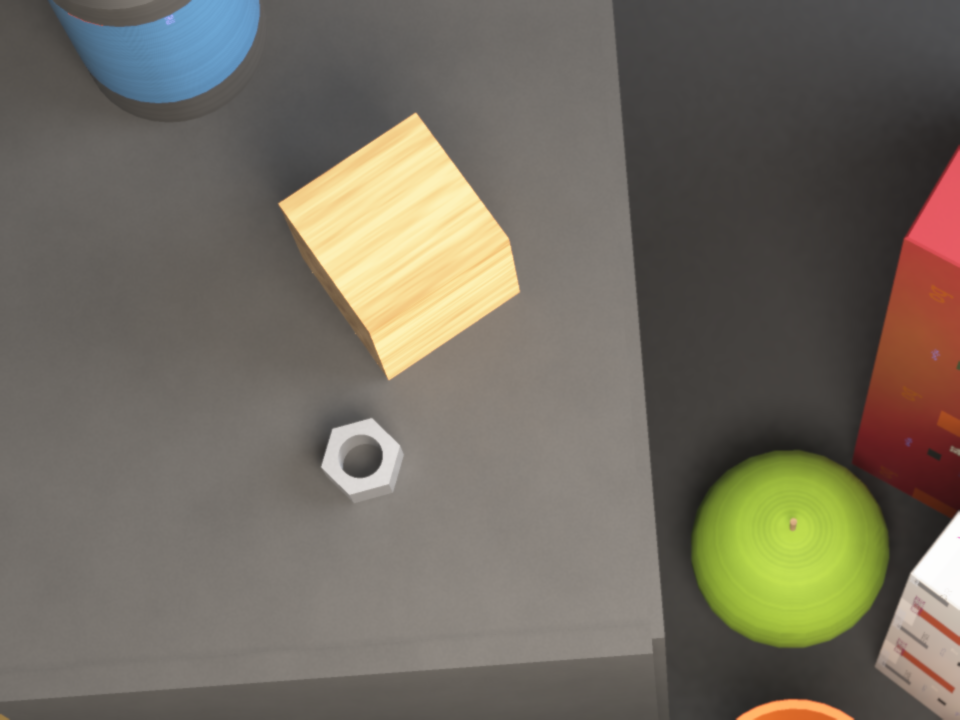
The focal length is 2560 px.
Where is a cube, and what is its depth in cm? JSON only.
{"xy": [402, 245], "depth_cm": 67.8}
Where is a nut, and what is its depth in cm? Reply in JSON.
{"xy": [356, 438], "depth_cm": 70.3}
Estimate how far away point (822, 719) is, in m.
0.900
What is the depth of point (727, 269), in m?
1.059
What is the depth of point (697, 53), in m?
1.088
